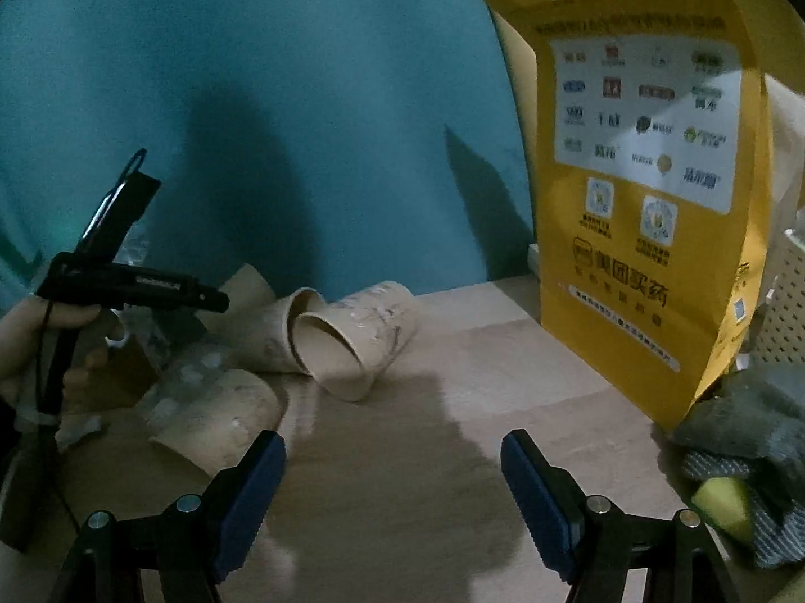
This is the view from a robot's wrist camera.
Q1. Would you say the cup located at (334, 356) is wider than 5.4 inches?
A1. no

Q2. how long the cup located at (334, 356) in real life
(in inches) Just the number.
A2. 4

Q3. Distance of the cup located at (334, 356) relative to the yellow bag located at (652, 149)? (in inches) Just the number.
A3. 10

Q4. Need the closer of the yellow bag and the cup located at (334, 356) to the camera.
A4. yellow bag

